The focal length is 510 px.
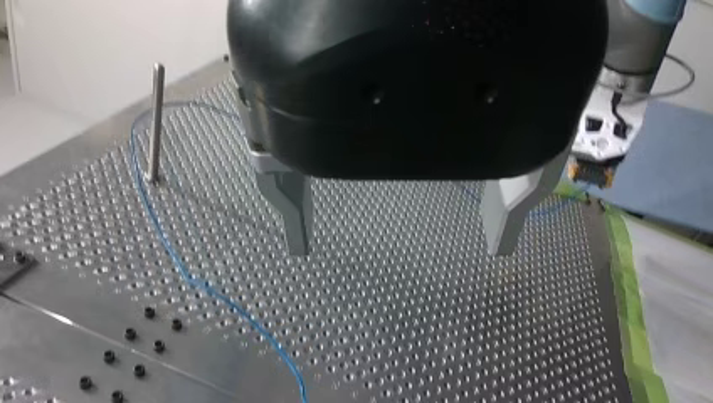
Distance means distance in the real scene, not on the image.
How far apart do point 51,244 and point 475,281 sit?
0.512 metres

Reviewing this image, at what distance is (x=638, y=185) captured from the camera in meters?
1.085

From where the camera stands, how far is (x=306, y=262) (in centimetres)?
63.2

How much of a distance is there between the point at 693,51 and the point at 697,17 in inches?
3.46

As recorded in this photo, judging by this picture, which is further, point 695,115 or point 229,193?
point 695,115

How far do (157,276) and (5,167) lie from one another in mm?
1354

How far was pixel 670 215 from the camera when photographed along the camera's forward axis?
1026mm

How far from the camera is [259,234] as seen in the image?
0.648 meters

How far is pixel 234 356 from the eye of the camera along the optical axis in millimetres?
497

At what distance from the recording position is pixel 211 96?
89.5cm

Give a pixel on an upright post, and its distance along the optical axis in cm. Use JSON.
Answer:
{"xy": [155, 118], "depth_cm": 62.0}

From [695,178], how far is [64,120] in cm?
194.8

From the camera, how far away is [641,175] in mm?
1112

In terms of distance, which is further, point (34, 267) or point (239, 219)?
point (239, 219)

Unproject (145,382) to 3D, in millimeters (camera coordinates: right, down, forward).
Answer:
(-191, 145, 451)

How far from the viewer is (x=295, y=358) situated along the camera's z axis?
1.693 feet

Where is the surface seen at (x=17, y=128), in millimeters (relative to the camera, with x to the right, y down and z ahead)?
(-1162, -301, 1725)
